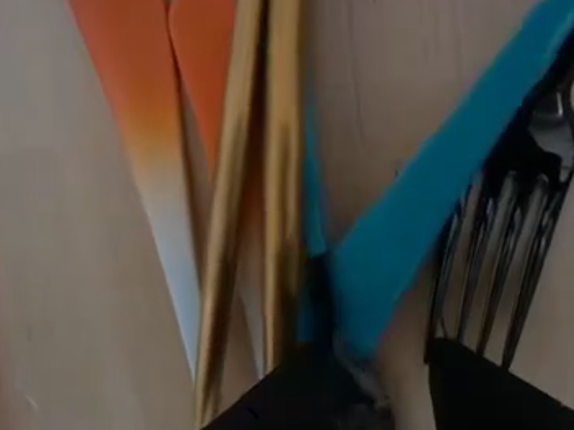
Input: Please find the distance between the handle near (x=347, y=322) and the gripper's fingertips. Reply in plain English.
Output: The handle near (x=347, y=322) lies roughly 0.5 in from the fingertips.
